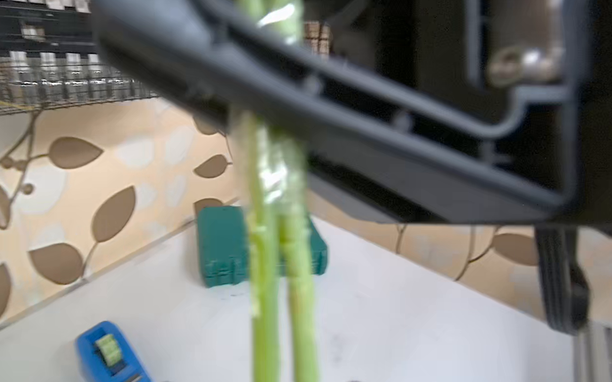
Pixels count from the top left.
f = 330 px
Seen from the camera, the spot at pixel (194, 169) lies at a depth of 28.3in.
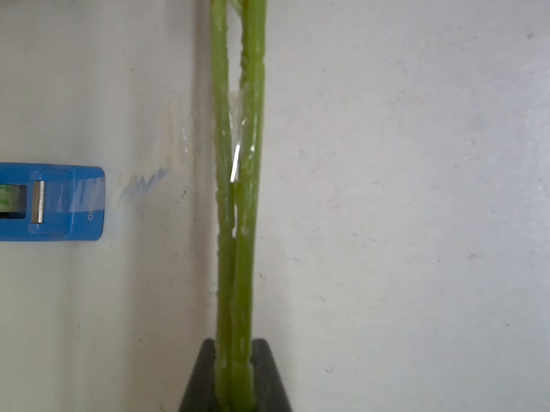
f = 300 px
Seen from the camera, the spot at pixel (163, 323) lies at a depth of 7.5in.
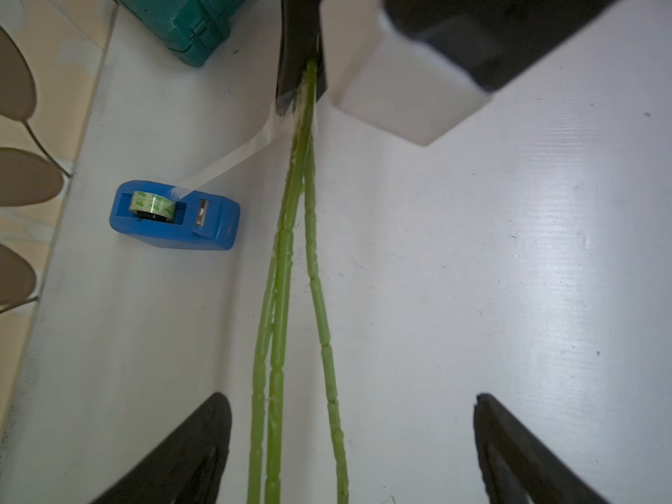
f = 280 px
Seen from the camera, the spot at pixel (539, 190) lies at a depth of 9.7in.
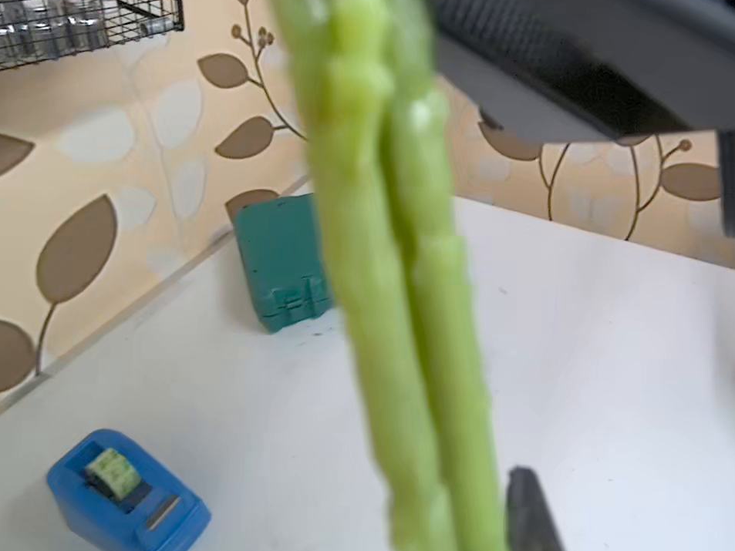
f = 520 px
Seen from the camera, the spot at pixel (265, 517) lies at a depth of 19.1in.
